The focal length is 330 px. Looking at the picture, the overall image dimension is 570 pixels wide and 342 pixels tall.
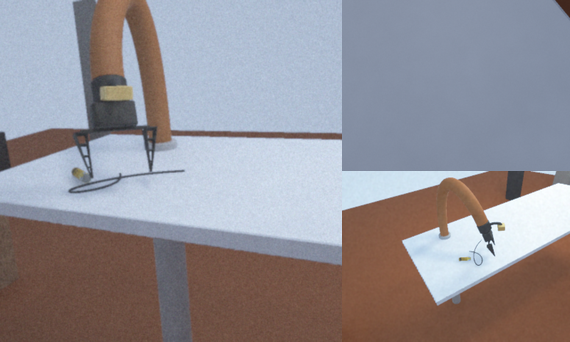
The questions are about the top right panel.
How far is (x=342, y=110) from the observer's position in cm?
18.2

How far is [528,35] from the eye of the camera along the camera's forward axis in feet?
0.589

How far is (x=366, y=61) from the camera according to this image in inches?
7.23

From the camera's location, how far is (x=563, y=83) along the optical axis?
0.176m

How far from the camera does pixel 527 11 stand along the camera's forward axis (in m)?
0.181

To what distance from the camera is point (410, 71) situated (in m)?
0.182

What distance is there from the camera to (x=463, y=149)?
176mm
